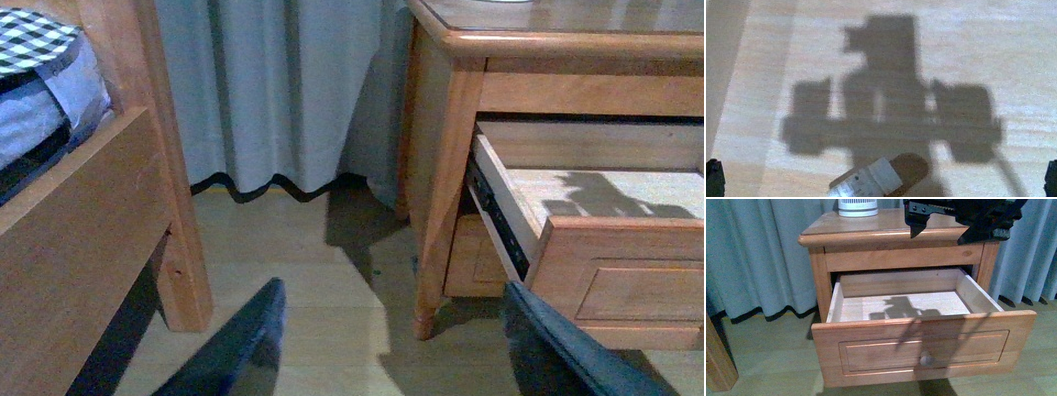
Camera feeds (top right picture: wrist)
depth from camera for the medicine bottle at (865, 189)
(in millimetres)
300 mm
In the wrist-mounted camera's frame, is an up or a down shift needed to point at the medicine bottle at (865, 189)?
down
